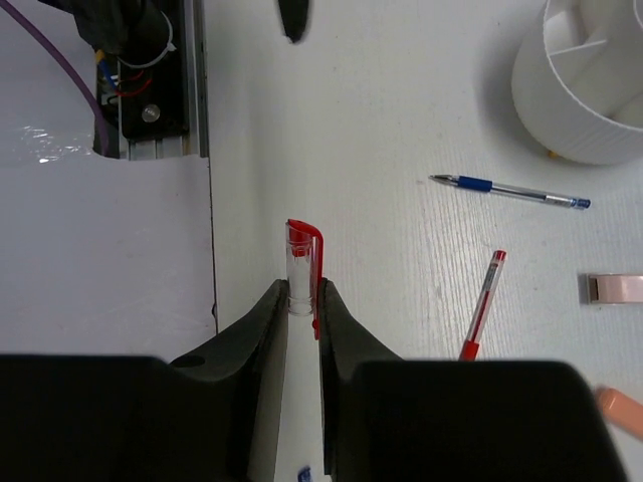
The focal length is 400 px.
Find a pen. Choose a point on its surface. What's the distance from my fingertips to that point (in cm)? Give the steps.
Where the fingertips would meet: pixel (305, 290), depth ~ 14.9 cm
Pen: pixel (460, 181), depth ~ 35.6 cm
Ahead = object depth - fingertip depth = 35.6 - 14.9 = 20.7 cm
Right of the fingertips ~ 13.2 cm
Down from the fingertips ~ -7.6 cm
Straight-line distance = sqrt(ahead**2 + right**2 + down**2) = sqrt(20.7**2 + 13.2**2 + (-7.6)**2) = 25.7 cm
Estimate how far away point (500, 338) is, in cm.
34.2
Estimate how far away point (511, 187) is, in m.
0.353
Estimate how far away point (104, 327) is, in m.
0.391
